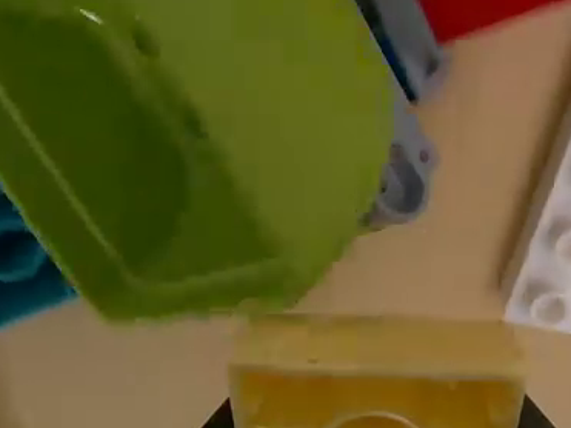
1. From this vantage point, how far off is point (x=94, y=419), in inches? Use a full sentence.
Point (x=94, y=419) is at a depth of 7.4 in.
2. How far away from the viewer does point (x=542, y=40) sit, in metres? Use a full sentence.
From the lens, point (x=542, y=40) is about 0.110 m away.
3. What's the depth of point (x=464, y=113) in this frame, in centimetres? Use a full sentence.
Point (x=464, y=113) sits 12.1 cm from the camera.
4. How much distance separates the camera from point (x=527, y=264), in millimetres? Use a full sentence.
Point (x=527, y=264) lies at roughly 126 mm from the camera.
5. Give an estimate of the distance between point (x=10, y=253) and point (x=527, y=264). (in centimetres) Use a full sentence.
The distance separating point (x=10, y=253) and point (x=527, y=264) is roughly 11.4 cm.
